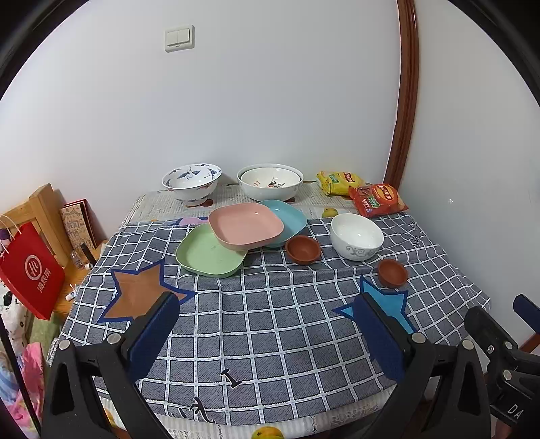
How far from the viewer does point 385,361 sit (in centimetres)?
6.6

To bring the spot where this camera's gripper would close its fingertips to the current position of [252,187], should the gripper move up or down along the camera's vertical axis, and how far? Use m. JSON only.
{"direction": "up", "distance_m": 0.160}

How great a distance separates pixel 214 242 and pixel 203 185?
167mm

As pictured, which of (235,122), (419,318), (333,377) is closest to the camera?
(333,377)

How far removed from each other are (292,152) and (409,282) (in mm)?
542

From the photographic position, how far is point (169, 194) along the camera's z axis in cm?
63.8

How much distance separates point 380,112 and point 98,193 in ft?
3.753

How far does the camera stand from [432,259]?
41.7 centimetres

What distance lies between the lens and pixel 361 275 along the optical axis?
0.387 metres

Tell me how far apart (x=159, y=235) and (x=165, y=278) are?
0.141 metres

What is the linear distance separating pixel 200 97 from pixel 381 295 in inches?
27.94

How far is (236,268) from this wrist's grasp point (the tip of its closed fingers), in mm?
243

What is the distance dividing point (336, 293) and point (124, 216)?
2.618 ft

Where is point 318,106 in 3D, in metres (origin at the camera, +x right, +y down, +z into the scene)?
(0.172, -0.431, 0.586)

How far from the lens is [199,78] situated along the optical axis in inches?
18.73

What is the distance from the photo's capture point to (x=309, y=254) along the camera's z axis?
42.0 centimetres

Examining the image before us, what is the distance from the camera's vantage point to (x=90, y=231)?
63.3cm

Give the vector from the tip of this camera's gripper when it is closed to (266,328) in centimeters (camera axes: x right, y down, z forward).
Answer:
(-0.1, 11.0, 17.1)

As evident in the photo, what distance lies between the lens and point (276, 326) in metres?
0.305

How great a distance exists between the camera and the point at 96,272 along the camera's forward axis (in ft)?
1.107

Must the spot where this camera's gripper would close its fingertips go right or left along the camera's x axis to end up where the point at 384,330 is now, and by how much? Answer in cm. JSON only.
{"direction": "right", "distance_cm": 5.1}

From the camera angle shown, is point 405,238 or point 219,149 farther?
point 219,149

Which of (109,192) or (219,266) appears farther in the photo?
(109,192)

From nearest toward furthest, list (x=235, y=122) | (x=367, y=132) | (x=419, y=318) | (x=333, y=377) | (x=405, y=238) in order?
1. (x=333, y=377)
2. (x=419, y=318)
3. (x=405, y=238)
4. (x=235, y=122)
5. (x=367, y=132)

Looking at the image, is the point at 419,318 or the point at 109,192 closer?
the point at 419,318

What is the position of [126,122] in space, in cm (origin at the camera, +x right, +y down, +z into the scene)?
(-46.8, -37.5, 49.9)

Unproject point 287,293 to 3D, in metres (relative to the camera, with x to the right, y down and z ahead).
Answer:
(0.036, 0.104, 0.355)
